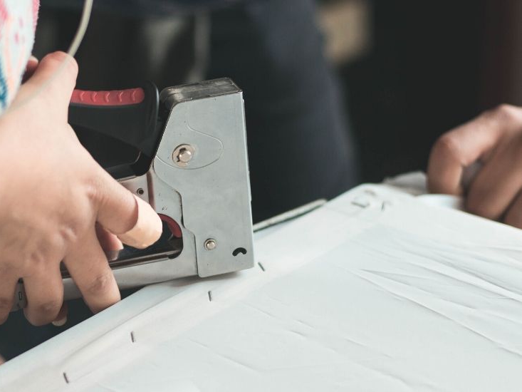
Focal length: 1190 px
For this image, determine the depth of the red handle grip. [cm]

Roughly 64.1 centimetres from the viewpoint.

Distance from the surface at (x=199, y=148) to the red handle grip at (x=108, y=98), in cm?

I'd say 5.7 centimetres.

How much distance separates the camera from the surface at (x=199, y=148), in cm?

Roughly 64.8 centimetres.

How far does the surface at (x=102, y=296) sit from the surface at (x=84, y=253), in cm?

~3.7 centimetres

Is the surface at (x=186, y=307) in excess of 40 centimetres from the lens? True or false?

True

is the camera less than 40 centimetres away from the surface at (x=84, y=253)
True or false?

False

